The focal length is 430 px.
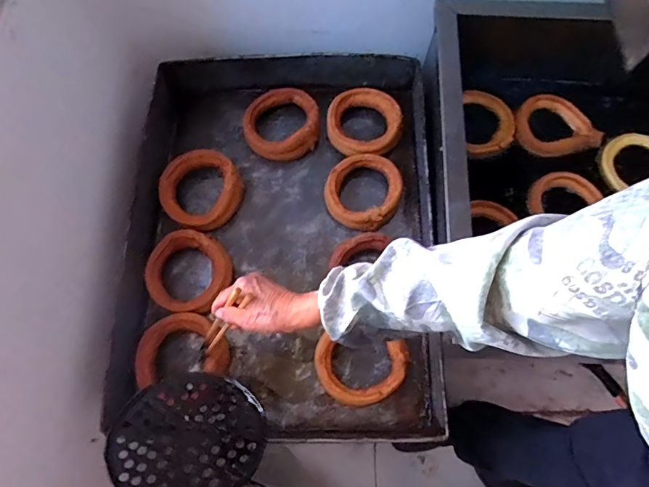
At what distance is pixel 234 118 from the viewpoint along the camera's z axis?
3.221 ft

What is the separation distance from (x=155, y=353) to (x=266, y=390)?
22.6 centimetres

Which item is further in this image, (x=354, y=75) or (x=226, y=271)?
(x=354, y=75)

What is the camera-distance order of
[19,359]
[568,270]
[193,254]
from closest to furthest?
[568,270] < [193,254] < [19,359]

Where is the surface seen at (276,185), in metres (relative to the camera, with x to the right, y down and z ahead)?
(-0.106, -0.127, 0.943)

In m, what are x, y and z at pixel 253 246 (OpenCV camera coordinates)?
(-0.151, 0.005, 0.910)

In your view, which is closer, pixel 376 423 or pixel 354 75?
pixel 376 423

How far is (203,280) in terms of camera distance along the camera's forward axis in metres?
0.894

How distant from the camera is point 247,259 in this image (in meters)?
0.898

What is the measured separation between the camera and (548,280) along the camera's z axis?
329 millimetres

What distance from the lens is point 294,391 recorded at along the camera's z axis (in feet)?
2.742

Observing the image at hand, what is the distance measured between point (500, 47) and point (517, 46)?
0.034 meters

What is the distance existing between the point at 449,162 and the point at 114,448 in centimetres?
67.1

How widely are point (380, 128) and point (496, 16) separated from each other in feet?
1.039

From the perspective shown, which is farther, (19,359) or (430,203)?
(19,359)

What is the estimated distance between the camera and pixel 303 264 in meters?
0.906

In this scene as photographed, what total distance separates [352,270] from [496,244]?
0.539ft

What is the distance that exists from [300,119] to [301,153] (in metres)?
0.104

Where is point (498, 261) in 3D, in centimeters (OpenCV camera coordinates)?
(14.9, 1.5, 36.7)

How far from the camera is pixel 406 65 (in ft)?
3.044

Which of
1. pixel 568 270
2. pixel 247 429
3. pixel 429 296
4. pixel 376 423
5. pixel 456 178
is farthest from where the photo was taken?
pixel 376 423

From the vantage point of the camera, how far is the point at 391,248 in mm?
477

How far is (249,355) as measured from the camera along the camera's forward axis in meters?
0.858
